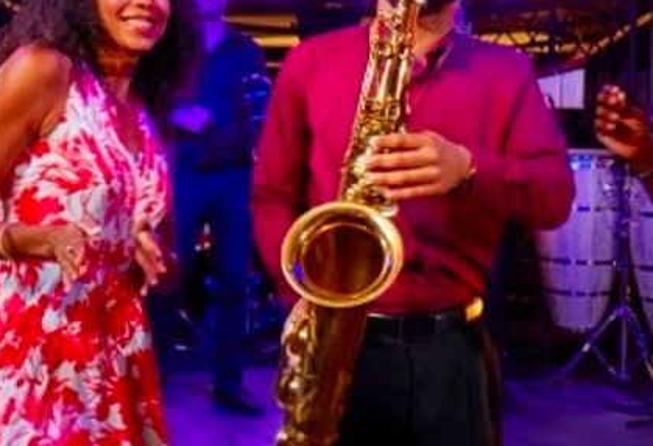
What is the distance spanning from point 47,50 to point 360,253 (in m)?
0.79

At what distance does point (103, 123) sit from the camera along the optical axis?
94.1 inches

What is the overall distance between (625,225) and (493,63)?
181 inches

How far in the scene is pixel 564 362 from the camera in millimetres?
7450

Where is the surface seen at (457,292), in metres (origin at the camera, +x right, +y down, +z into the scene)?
(0.27, 0.14, 2.28)

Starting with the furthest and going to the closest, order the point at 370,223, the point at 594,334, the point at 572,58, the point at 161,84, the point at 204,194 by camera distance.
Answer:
the point at 572,58, the point at 594,334, the point at 204,194, the point at 161,84, the point at 370,223

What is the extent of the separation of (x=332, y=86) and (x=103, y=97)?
490 mm

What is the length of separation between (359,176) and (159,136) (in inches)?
28.9

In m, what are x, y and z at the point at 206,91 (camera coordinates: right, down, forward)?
(-0.59, -0.66, 5.63)

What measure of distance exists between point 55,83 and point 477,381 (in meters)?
1.05

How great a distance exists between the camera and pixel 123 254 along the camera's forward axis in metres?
2.42

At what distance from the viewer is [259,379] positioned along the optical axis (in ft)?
23.0

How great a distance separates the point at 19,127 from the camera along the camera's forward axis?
228cm

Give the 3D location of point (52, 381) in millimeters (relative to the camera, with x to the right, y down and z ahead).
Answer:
(-537, 310, 2274)

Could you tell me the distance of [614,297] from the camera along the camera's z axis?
7108mm

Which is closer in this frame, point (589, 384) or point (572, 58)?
point (589, 384)

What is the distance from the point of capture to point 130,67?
259 cm

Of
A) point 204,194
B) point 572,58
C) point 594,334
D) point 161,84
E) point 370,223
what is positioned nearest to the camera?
point 370,223

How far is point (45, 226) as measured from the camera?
2.19 metres

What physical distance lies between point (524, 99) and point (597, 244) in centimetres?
453

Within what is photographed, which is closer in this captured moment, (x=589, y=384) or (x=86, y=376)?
(x=86, y=376)

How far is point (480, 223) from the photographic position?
2324 mm

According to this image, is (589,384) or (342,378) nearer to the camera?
(342,378)
